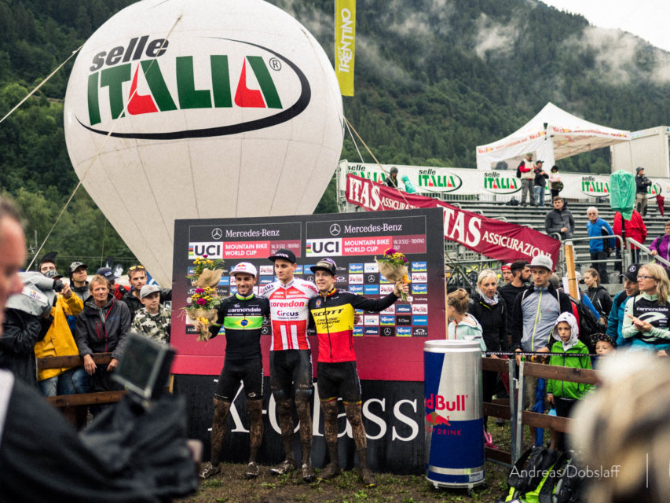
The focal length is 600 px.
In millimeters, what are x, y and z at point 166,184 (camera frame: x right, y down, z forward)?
(-2848, -1132, 10170)

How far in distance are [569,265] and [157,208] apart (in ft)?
22.1

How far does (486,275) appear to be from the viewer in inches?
327

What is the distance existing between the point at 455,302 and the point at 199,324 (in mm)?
3132

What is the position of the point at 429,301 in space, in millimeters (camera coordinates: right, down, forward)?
(1073, 568, 6872)

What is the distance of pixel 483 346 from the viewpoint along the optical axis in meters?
7.47

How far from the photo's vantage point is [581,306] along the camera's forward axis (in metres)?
7.19

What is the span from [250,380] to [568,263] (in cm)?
512

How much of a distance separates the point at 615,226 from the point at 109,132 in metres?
10.9

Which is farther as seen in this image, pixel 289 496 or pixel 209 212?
pixel 209 212

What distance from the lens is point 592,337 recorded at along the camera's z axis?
6635mm

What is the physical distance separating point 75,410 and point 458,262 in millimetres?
9559

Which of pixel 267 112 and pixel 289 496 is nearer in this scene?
pixel 289 496

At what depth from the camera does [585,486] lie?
4.59 metres

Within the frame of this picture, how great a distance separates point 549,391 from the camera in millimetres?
6252

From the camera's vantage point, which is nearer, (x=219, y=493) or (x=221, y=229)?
(x=219, y=493)

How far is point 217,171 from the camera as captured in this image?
33.1ft

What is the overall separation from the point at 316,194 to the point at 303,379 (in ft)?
19.0

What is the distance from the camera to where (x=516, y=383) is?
6.70m

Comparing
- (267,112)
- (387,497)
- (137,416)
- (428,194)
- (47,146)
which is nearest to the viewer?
(137,416)

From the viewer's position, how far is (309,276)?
7418mm

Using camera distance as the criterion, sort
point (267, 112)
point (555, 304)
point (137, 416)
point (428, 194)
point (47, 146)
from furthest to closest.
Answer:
point (47, 146), point (428, 194), point (267, 112), point (555, 304), point (137, 416)

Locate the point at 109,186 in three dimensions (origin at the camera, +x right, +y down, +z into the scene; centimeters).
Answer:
(-395, -114, 1057)
